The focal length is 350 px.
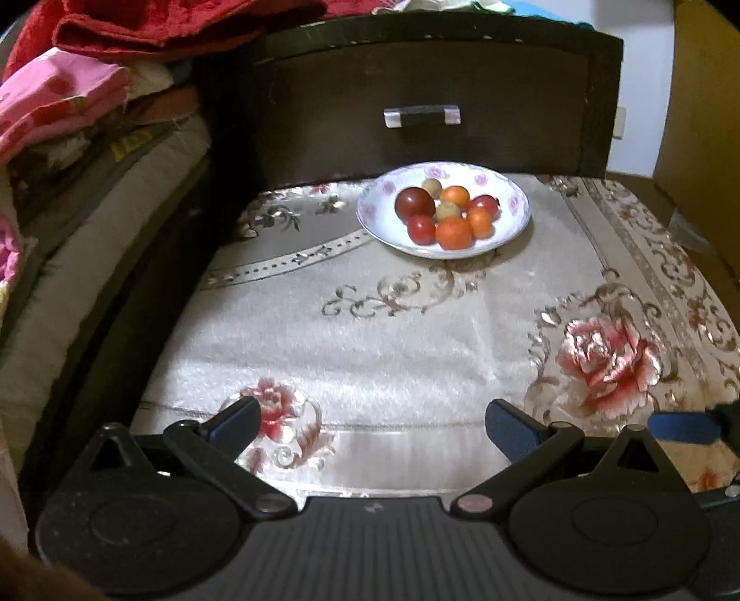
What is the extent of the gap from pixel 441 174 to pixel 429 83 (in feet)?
0.383

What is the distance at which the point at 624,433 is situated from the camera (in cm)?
7.6

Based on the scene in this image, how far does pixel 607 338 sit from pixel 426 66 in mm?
341

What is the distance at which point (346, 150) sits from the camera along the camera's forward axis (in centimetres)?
40.6

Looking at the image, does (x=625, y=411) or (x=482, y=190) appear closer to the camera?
(x=625, y=411)

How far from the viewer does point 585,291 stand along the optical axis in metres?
0.270

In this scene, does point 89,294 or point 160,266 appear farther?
point 160,266

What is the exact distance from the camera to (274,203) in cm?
43.3

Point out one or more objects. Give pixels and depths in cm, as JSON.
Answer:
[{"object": "metal handle", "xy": [422, 116], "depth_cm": 34.8}]

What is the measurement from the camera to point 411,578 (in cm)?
4.2

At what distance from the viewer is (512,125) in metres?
0.357

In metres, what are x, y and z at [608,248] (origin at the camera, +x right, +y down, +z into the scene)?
(0.252, -0.077, 0.300)

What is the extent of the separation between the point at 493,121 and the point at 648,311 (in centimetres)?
28.4

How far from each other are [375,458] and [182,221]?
334mm

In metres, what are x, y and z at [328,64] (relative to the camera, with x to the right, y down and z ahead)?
(-0.051, -0.296, 0.316)

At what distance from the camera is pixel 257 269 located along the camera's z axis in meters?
0.350

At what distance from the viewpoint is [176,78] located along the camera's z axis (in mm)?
283

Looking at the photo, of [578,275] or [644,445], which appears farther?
[578,275]
